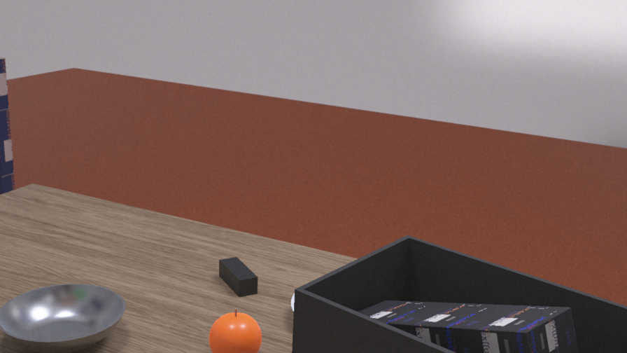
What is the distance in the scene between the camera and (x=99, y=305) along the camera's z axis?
987mm

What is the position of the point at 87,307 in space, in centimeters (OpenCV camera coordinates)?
(-29.9, 17.3, 99.0)

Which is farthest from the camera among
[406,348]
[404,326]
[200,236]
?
[200,236]

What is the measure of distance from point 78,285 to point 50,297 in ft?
0.13

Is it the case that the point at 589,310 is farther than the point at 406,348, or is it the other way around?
the point at 589,310

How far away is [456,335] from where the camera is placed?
66.1cm

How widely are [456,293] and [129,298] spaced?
0.47 m

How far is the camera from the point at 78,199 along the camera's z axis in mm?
1427

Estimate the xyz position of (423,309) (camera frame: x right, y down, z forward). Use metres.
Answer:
(0.110, 0.133, 0.749)

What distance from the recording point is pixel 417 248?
2.818ft

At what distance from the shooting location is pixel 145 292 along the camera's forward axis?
1.07 metres

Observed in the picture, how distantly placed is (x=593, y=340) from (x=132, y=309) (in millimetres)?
595

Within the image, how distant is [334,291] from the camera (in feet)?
2.52

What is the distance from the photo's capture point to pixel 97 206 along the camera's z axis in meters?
1.39

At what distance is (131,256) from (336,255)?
0.33 m

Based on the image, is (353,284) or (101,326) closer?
(353,284)

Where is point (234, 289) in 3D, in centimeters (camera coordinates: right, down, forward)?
(-11.4, 16.3, 108.3)

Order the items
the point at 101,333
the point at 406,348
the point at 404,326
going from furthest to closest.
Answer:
the point at 101,333
the point at 404,326
the point at 406,348

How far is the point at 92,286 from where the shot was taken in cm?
99.8

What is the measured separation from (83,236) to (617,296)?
6.951ft

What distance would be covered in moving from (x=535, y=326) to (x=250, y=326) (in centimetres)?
37.5

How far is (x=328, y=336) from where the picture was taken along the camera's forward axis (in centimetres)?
70.7
